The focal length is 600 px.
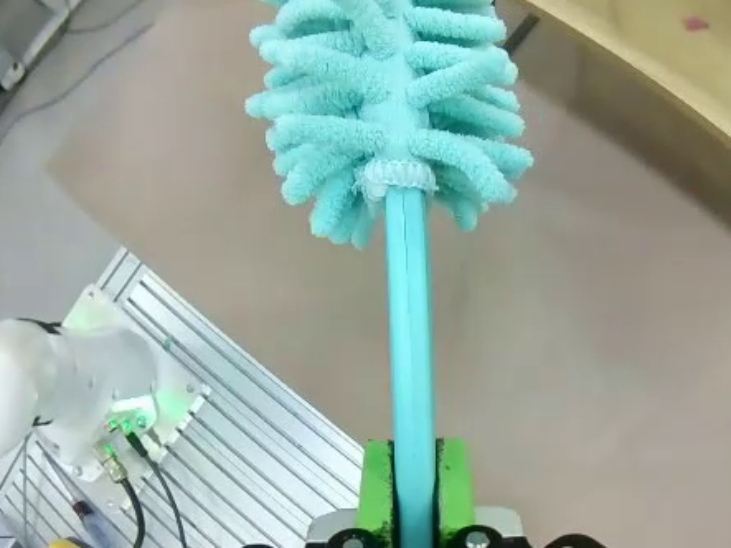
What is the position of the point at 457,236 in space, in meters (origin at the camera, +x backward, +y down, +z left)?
(-0.594, -0.038, -0.093)

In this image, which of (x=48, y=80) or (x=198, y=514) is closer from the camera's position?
(x=198, y=514)

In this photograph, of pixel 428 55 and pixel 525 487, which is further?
pixel 525 487

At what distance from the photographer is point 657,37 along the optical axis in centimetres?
43.4

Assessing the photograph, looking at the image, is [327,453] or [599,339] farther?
[327,453]

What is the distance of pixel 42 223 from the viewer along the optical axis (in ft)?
5.508

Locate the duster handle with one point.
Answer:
(411, 337)

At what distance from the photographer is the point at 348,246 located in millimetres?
609

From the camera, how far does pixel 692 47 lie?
16.86 inches

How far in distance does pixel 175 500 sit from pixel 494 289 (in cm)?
50.0

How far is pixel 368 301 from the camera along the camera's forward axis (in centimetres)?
59.6

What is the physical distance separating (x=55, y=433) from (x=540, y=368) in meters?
0.577

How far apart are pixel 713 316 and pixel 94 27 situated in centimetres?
203.1

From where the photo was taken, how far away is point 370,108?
12.5 centimetres

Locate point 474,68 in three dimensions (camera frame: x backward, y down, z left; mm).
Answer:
(-124, -45, -24)

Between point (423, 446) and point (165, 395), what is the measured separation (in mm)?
688

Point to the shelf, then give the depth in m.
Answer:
(710, 38), 0.427 m

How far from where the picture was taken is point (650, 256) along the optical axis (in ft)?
1.834

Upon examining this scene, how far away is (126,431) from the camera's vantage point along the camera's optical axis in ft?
2.285
